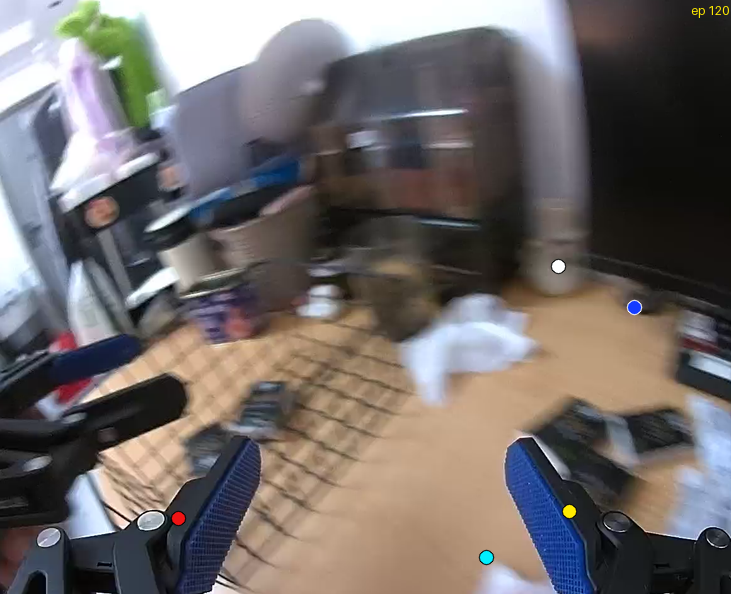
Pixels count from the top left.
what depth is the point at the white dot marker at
16.6in
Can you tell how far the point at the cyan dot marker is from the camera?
8.2in
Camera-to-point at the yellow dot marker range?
2.7in
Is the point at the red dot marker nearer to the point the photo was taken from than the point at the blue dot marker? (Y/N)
Y
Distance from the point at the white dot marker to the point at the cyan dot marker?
13.3in
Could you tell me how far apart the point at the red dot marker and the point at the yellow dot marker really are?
3.4in
